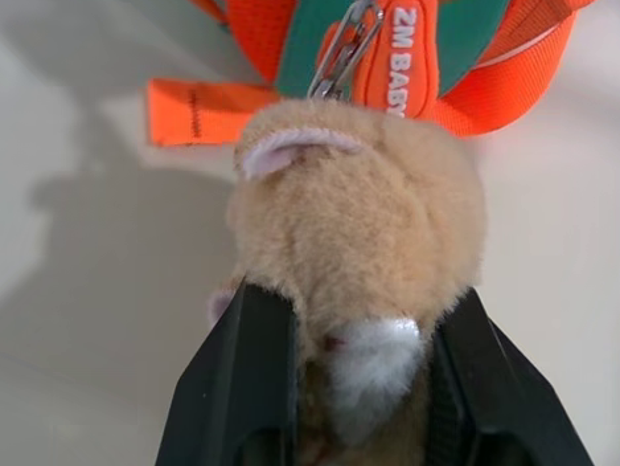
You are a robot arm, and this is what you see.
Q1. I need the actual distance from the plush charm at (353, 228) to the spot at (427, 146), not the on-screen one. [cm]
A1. 1.8cm

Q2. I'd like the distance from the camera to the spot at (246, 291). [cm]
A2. 7.4cm

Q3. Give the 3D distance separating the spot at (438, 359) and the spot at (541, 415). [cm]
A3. 1.4cm

